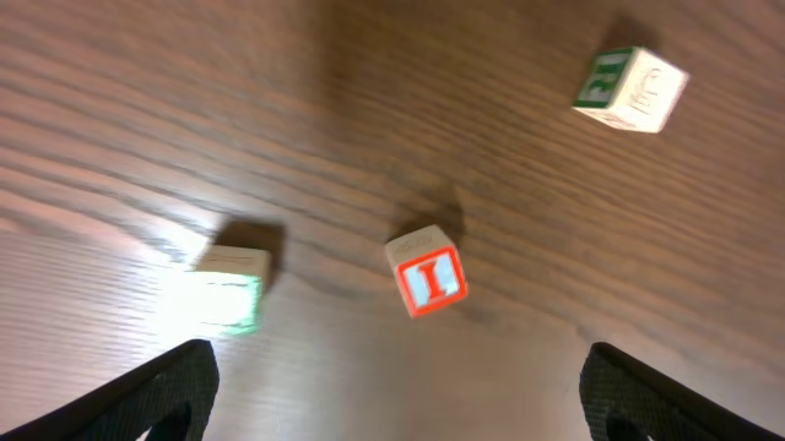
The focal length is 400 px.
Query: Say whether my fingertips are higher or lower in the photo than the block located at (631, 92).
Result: Lower
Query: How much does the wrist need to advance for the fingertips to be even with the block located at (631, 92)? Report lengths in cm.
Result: 12 cm
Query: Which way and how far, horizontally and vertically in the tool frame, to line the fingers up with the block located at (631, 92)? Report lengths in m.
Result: Right: 0.11 m, up: 0.05 m
